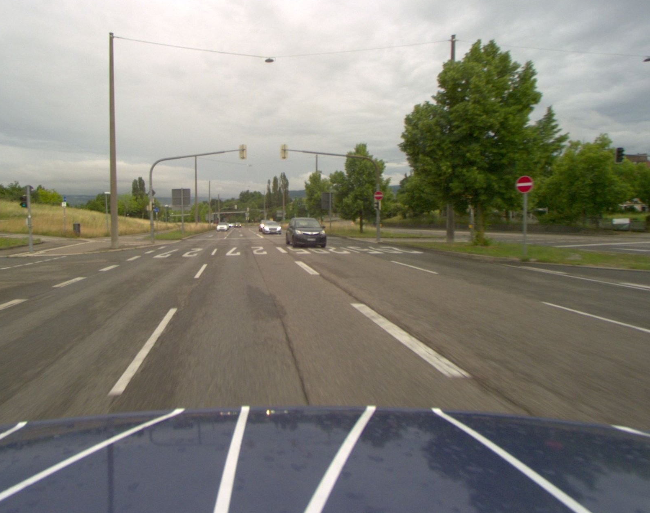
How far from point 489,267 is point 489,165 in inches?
332

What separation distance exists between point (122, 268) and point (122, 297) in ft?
17.5

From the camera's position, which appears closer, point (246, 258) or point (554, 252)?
point (246, 258)

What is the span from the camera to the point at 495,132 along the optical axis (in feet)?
58.0

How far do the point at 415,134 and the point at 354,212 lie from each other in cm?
1679

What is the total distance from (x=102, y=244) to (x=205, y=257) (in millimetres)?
10575

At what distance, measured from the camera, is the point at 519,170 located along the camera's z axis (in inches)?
688

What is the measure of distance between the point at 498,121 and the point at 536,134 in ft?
5.39

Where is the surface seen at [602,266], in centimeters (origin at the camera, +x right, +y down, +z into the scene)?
(845, 22, 1401)

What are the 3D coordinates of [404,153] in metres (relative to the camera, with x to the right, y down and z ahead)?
(3.54, -4.89, 18.41)

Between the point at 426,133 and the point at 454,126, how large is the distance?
1388 millimetres

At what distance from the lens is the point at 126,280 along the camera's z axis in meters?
9.69

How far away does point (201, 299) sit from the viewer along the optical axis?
752 cm

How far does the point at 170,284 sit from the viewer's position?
30.0 ft

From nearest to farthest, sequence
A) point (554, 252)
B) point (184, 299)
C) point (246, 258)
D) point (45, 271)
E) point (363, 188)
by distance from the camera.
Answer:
point (184, 299)
point (45, 271)
point (246, 258)
point (554, 252)
point (363, 188)

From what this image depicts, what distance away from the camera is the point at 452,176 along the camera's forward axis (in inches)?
740

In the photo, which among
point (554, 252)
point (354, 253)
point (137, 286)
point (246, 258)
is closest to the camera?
point (137, 286)

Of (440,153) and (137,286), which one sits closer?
(137,286)

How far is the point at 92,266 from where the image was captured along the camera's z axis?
12542 mm

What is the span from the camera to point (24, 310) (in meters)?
6.33

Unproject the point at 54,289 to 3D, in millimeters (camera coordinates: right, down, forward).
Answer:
(-6803, 884, 8275)

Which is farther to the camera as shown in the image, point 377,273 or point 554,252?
point 554,252

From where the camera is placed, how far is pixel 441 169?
59.1ft
